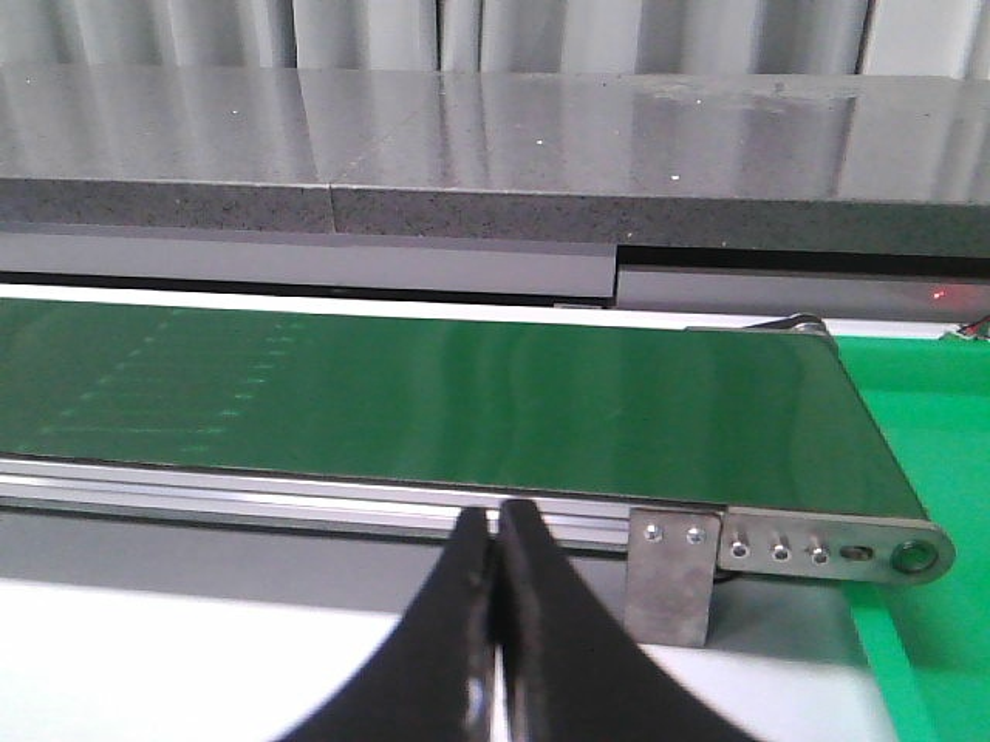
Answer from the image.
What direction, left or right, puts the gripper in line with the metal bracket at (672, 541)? Right
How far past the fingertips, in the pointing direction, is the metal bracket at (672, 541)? Approx. 0.154 m
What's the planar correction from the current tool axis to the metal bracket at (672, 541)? Right by 0.066 m, down by 0.101 m
